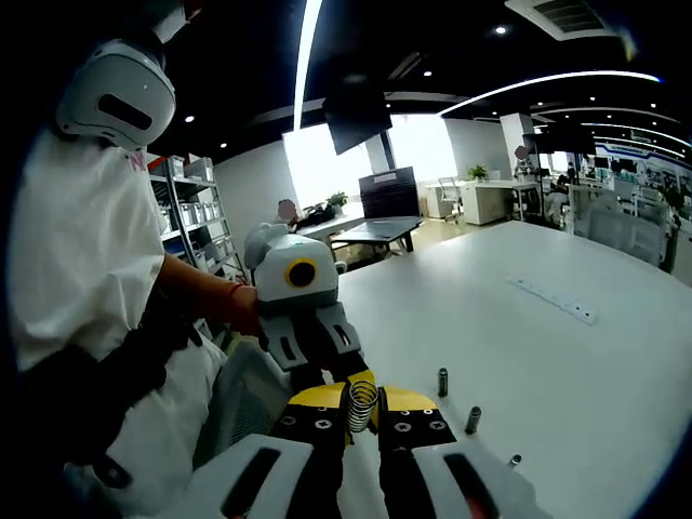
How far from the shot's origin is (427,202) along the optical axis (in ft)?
14.777

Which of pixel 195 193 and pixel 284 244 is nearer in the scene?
pixel 284 244

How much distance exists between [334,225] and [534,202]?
3.564 m

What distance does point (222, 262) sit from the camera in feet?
8.666

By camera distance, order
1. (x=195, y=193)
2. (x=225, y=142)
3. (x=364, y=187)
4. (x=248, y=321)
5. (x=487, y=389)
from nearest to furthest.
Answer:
(x=248, y=321) → (x=487, y=389) → (x=364, y=187) → (x=195, y=193) → (x=225, y=142)

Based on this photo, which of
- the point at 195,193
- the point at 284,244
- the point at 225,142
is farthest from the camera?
the point at 225,142

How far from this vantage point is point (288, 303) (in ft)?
0.642

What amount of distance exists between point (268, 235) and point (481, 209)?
4.048 metres

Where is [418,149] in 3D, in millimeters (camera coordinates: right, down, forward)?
(1334, -2710, 4226)

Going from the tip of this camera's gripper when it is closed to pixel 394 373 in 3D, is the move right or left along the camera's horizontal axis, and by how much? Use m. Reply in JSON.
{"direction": "right", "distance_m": 0.064}

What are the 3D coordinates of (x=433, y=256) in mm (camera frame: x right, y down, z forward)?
(290, -76, 834)

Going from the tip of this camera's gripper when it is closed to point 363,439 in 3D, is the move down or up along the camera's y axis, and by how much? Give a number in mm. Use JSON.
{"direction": "down", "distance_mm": 172}

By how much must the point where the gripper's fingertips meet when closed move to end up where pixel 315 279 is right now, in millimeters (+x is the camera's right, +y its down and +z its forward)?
(-39, -60, 71)

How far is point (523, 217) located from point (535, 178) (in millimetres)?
793

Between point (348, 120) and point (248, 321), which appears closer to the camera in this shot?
point (248, 321)

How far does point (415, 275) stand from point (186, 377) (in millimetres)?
673

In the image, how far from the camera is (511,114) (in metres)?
3.448

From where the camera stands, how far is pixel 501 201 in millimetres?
3423

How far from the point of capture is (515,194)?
331.6 centimetres

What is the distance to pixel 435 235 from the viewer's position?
352.3cm

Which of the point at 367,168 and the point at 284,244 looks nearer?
the point at 284,244

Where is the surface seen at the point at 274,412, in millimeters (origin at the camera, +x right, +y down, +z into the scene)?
(-129, 214, 300)

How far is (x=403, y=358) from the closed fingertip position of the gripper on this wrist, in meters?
0.313

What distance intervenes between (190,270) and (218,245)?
289.9cm

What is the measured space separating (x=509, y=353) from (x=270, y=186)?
4365 millimetres

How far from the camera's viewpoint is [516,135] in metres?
3.588

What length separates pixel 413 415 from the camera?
80mm
